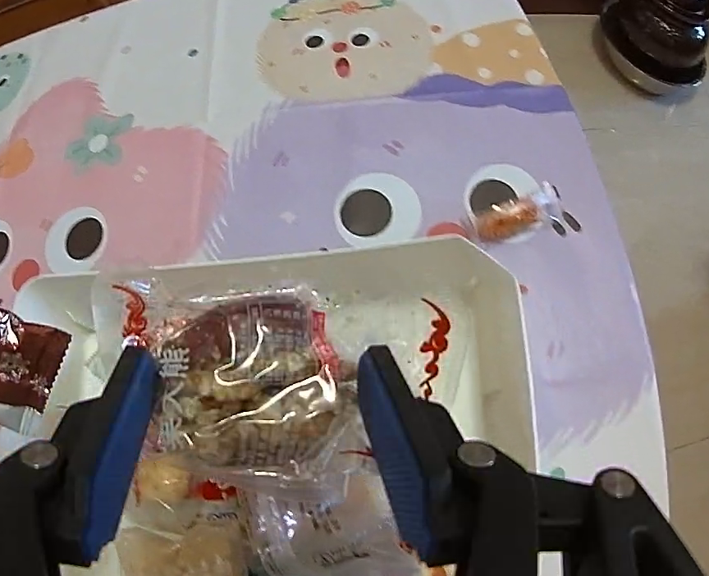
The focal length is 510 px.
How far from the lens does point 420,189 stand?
1.254ft

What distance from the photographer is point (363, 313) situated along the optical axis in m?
0.345

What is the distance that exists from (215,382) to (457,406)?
244 mm

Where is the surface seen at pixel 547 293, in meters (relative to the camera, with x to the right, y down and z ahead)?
(0.142, 0.007, 0.350)

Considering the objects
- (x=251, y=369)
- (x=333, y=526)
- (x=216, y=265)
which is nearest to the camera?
(x=251, y=369)

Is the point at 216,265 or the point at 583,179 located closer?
the point at 216,265

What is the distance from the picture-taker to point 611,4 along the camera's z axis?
1139 millimetres

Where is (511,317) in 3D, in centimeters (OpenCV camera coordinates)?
(8.8, 1.8, 27.2)

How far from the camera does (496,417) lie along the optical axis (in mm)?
307

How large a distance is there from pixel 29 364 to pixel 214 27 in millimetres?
430

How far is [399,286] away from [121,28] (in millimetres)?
443

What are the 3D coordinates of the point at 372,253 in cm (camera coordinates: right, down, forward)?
(1.1, -2.0, 28.7)

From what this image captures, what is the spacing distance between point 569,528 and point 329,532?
17.8 cm

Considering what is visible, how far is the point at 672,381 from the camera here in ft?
3.100

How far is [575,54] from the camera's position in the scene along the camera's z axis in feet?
4.018

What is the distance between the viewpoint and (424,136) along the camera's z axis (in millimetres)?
397

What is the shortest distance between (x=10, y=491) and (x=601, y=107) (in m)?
1.414

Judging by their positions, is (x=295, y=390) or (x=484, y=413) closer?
(x=295, y=390)

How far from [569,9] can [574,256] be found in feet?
4.219

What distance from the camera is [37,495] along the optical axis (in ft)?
0.207

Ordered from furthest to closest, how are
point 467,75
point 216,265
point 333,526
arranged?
point 467,75 > point 216,265 > point 333,526

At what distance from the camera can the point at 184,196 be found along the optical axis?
39.7cm

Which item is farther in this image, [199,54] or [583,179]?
[199,54]
